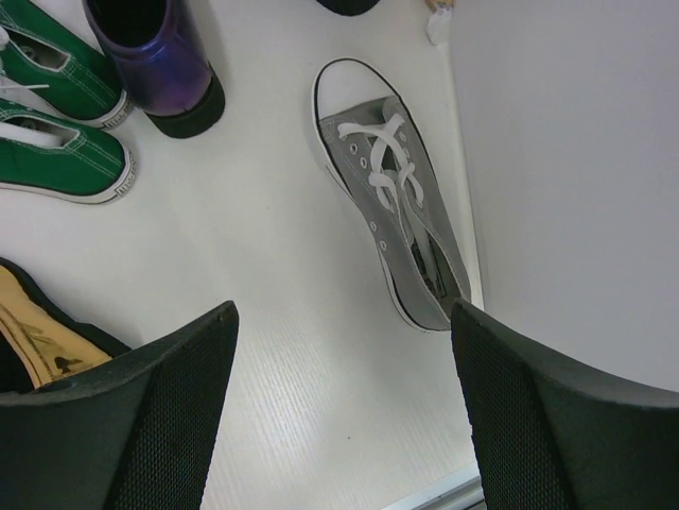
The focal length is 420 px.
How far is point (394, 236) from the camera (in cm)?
31.0
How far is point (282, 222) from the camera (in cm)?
37.8
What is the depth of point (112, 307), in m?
0.364
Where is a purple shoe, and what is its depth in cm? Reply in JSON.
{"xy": [150, 37], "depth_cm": 30.6}
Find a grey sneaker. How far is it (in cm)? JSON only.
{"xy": [376, 154], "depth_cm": 30.9}
